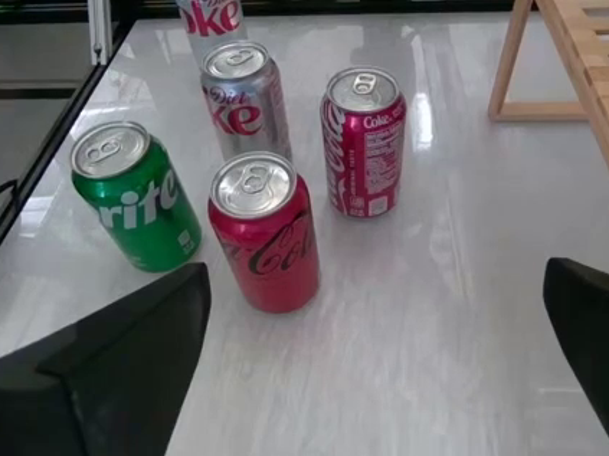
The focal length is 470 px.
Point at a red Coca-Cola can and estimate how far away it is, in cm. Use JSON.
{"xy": [261, 222], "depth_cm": 27.9}
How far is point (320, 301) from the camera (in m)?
0.376
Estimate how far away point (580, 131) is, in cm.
48.2
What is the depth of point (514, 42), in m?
0.436
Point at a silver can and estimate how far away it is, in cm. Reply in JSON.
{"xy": [242, 87], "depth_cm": 36.5}
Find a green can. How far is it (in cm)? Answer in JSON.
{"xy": [124, 176], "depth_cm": 30.8}
